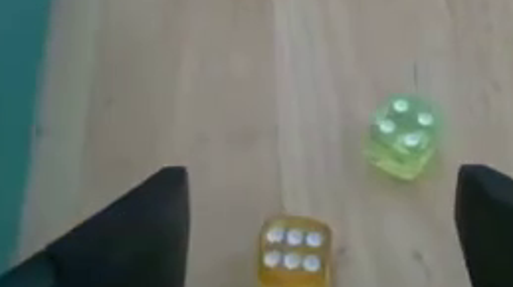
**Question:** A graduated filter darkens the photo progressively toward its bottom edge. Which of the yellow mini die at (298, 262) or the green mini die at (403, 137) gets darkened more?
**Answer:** the yellow mini die

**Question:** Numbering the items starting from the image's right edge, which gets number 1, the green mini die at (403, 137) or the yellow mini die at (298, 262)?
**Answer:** the green mini die

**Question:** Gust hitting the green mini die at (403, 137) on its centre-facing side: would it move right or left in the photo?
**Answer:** right

